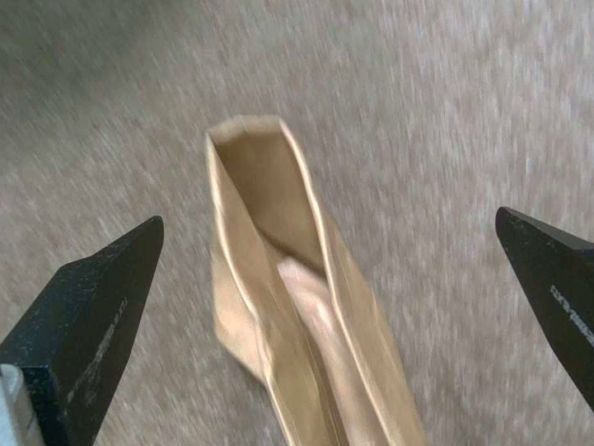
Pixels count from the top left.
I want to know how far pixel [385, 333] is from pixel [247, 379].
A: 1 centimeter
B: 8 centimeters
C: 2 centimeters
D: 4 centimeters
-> B
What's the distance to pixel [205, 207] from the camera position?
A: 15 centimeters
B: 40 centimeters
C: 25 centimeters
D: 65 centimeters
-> C
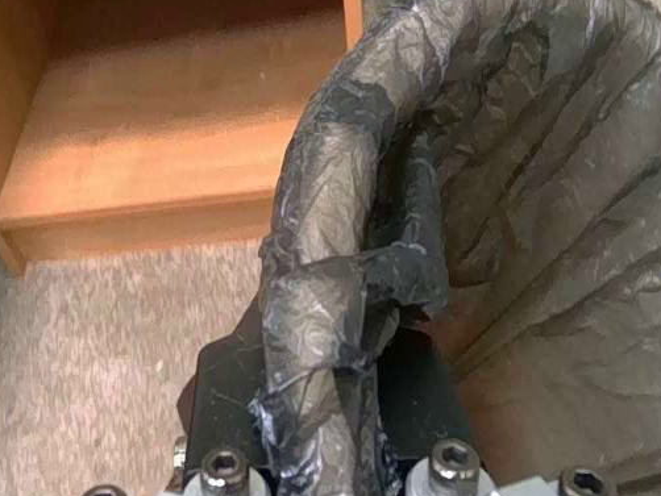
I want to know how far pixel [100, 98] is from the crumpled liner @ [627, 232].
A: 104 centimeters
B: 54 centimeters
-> B
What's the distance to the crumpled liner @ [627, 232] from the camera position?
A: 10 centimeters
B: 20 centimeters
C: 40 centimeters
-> B
